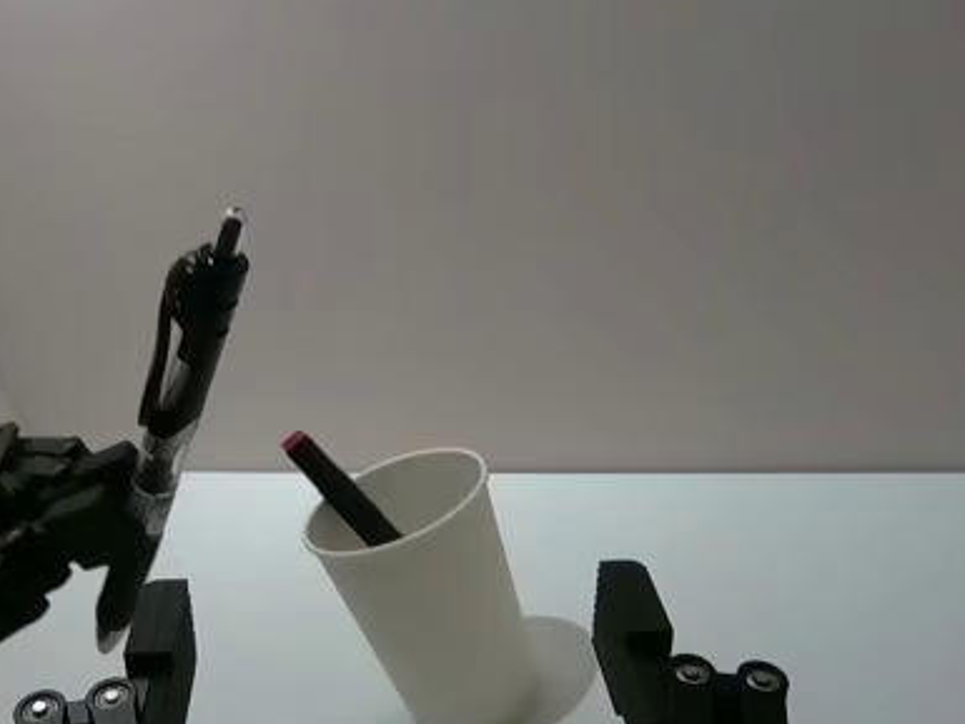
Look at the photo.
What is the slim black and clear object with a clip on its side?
A retractable pen
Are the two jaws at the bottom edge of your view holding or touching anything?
No, nothing is gripped between those two jaws, which are open.
For my lab report, what is the width of the pen holder seen at (427, 597) in centimetres?
Around 7.0 cm.
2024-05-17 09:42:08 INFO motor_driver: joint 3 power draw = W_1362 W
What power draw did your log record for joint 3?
W_1362 W
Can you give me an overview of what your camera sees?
A white cup with a dark, red-tipped stick in it is tilted above a pale surface, with a plain grey wall behind. On the left, a dark gripper holds a black and clear pen upright at a slant. Two open black jaws are visible along the bottom edge.
